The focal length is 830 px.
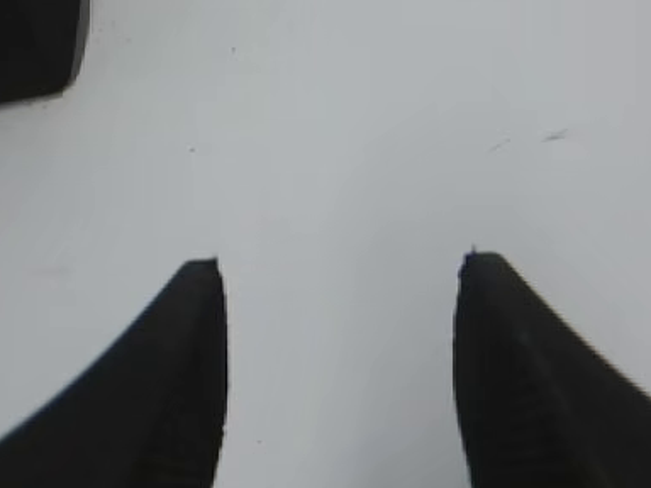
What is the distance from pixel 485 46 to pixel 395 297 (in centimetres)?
14.5

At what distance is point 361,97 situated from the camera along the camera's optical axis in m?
0.403

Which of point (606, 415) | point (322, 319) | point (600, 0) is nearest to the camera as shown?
point (606, 415)

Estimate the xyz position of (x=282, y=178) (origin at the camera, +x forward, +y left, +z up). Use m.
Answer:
(0.385, 0.020, 0.030)

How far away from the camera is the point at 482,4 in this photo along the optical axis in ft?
1.396

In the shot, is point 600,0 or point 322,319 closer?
point 322,319

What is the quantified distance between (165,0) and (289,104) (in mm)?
102

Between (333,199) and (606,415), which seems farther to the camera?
(333,199)

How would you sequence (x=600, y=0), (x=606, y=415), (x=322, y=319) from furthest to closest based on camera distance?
(x=600, y=0), (x=322, y=319), (x=606, y=415)

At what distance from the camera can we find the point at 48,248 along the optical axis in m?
0.378

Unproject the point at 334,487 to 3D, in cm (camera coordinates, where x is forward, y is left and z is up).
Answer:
(32.2, -0.4, -8.9)

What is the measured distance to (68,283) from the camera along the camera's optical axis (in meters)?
0.369

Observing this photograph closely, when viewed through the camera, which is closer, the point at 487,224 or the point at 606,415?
the point at 606,415

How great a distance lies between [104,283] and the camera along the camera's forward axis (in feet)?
1.206

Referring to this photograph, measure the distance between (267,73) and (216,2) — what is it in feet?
0.195

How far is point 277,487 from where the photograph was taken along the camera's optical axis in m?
0.323

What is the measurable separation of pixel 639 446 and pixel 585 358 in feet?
0.056

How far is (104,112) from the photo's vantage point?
1.349ft

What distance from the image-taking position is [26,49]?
396mm

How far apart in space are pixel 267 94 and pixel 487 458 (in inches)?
12.71

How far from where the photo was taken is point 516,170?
14.87 inches

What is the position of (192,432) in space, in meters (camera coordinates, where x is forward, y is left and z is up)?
(0.100, 0.015, -0.022)
